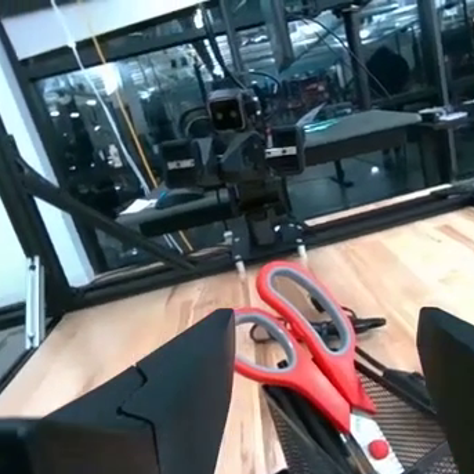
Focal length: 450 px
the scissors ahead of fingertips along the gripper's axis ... 11cm
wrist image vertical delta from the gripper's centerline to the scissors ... down 10cm
